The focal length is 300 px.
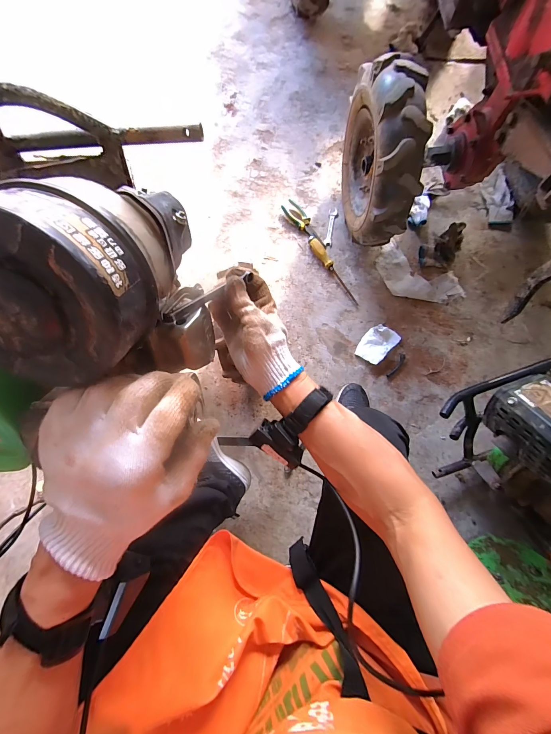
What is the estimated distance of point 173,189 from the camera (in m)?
1.09

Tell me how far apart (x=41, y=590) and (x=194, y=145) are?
1333 mm

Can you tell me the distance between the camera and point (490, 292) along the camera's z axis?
114.4 centimetres

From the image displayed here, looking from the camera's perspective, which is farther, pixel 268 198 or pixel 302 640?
pixel 268 198

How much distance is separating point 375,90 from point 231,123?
70.1 centimetres

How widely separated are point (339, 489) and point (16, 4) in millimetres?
2487

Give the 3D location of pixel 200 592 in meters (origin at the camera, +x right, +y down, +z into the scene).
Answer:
(-0.110, 0.329, 0.435)

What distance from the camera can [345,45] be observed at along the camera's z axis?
1202 mm

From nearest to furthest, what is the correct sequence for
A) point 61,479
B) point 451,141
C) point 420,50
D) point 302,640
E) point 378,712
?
1. point 61,479
2. point 378,712
3. point 302,640
4. point 451,141
5. point 420,50

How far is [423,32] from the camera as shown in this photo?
1171 millimetres

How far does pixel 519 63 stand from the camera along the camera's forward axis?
23.00 inches

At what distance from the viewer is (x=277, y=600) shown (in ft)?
1.45

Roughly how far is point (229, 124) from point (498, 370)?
139.6 centimetres

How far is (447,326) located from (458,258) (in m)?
0.27

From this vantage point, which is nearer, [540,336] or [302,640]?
[302,640]

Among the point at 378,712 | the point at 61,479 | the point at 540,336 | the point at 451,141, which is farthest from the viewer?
the point at 540,336

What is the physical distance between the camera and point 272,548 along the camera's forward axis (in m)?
0.92

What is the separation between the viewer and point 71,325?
20.0cm

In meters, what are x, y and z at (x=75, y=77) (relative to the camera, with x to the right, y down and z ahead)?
(-0.867, -1.258, 1.292)

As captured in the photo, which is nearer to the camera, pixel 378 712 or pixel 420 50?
pixel 378 712

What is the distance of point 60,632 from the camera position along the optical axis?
0.24 m

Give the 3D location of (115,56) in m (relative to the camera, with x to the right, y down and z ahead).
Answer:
(-0.697, -1.350, 1.294)

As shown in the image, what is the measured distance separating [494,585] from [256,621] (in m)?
0.31
